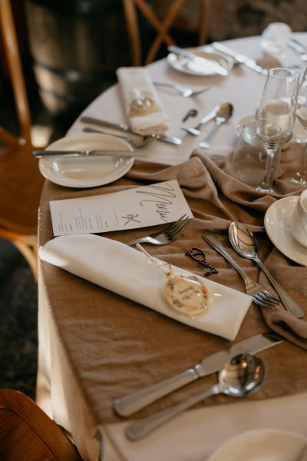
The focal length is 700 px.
How far away from the viewer does the menu card at pixel column 119, row 209 sit? 37.5in.
what is distance between the menu card at pixel column 119, row 209 and the silver knife at pixel column 193, row 373 11.3in.
What's the range from the camera to the folded white napkin at pixel column 142, row 280? 32.5in.
is the silver knife at pixel column 193, row 373 closer than 18in to the camera
(Y/N) N.
If you measured from the camera, would the surface at column 252, row 177 or the silver spoon at pixel column 229, row 384 be closer? The silver spoon at pixel column 229, row 384.
From where this photo was taken, how far away is the surface at column 266, row 353? 30.8in.
From the camera, how far is the surface at column 261, row 299? 32.8in.
Can you tell how far the surface at column 255, row 288 is from the camera? 33.5in.
